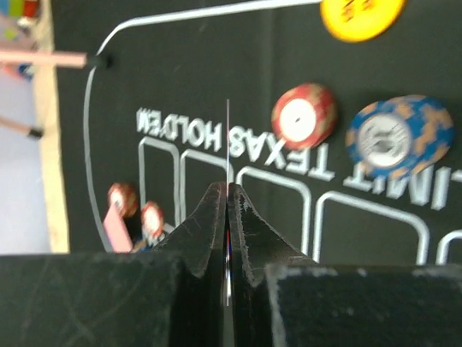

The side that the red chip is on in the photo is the right.
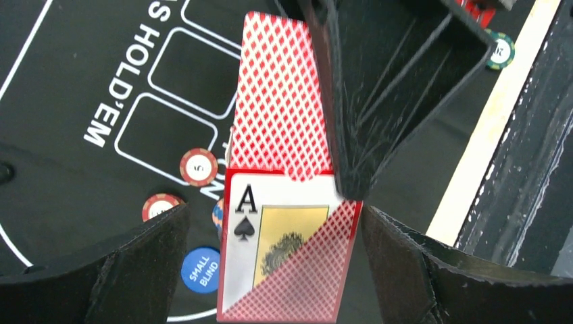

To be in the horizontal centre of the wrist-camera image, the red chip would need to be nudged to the right.
